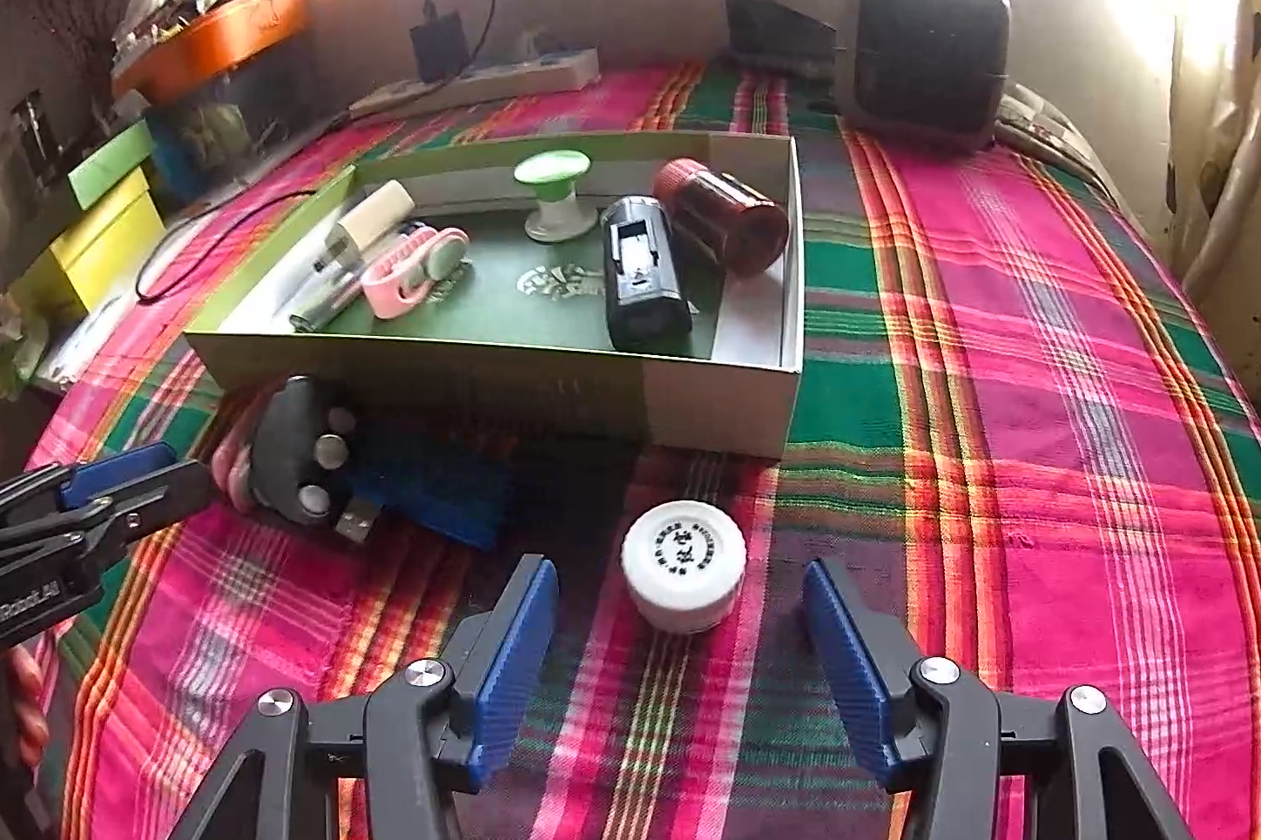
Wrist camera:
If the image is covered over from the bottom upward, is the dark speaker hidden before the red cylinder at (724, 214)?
no
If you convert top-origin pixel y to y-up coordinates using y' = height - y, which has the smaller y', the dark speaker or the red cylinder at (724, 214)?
the red cylinder
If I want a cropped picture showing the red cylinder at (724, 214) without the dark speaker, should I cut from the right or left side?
right
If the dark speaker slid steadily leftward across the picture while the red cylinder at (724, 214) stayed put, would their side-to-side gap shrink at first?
yes
